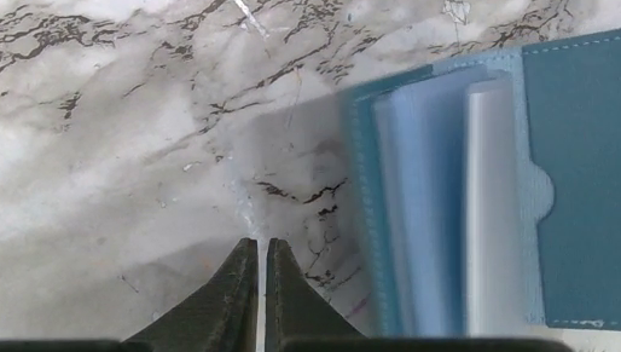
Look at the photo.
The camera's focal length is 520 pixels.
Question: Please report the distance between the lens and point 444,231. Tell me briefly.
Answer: The estimated depth of point 444,231 from the camera is 14.4 cm.

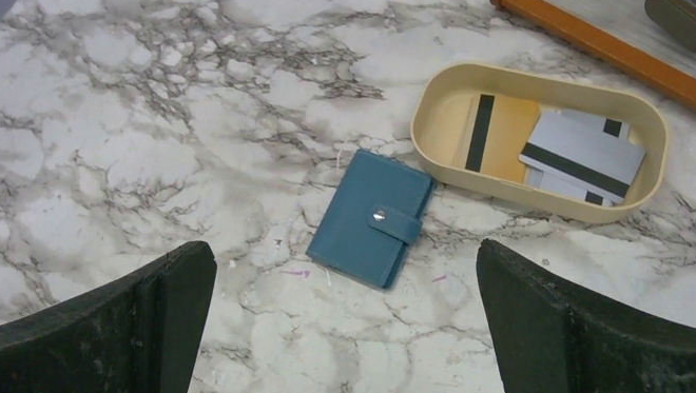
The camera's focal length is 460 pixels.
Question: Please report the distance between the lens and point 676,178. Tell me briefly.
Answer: The estimated depth of point 676,178 from the camera is 35.7 cm.

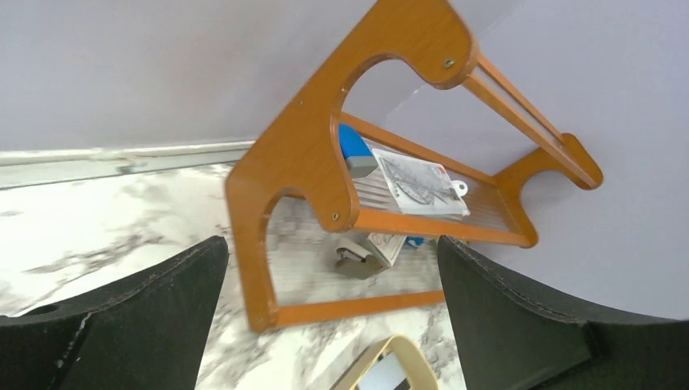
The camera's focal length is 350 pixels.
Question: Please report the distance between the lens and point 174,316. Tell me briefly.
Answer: The estimated depth of point 174,316 from the camera is 10.2 cm.

